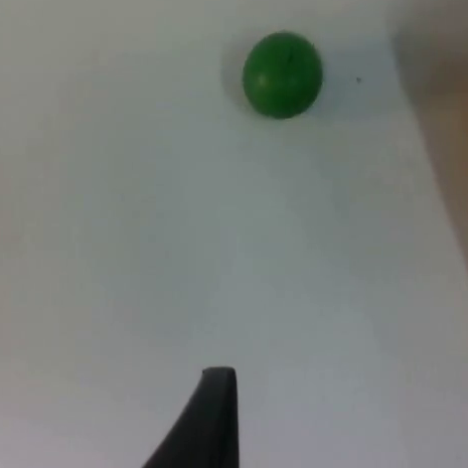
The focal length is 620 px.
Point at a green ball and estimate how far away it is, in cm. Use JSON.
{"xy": [282, 74], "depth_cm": 32.2}
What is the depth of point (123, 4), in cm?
35.6
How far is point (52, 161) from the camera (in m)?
0.339
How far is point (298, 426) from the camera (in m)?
0.337
